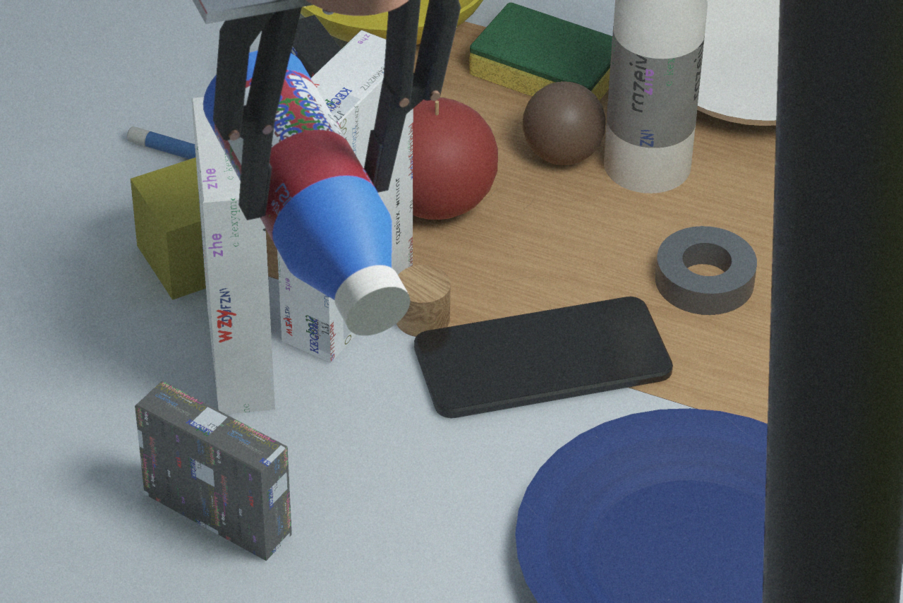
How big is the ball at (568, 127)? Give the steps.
Real size ~ 5.6 cm
Opposite edges: (534, 93), (593, 152)
Size in the image = sqrt((593 - 534)**2 + (152 - 93)**2) = 83 px
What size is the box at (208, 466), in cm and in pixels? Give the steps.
Real size ~ 10.1 cm
Opposite edges: (137, 427), (290, 511)
Size in the image = sqrt((290 - 137)**2 + (511 - 427)**2) = 175 px
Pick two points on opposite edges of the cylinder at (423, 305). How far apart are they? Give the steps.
Real size ~ 4.3 cm
Opposite edges: (423, 331), (424, 265)
Size in the image = sqrt((424 - 423)**2 + (331 - 265)**2) = 66 px
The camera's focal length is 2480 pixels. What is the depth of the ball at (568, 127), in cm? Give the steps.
Distance = focal length * real size / size in the image = 2480 * 5.6 / 83 = 167.3 cm
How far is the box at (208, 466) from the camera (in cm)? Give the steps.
Distance = focal length * real size / size in the image = 2480 * 10.1 / 175 = 143.1 cm
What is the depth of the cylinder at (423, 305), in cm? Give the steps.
Distance = focal length * real size / size in the image = 2480 * 4.3 / 66 = 161.6 cm
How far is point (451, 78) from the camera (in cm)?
177.3
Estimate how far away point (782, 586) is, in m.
0.995
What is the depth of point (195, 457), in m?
1.423
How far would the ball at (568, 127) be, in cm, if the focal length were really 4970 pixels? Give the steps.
Distance = focal length * real size / size in the image = 4970 * 5.6 / 83 = 335.3 cm
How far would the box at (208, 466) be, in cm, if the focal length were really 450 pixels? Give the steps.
Distance = focal length * real size / size in the image = 450 * 10.1 / 175 = 26.0 cm
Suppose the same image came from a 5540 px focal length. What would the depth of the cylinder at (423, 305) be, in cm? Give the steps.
Distance = focal length * real size / size in the image = 5540 * 4.3 / 66 = 360.9 cm
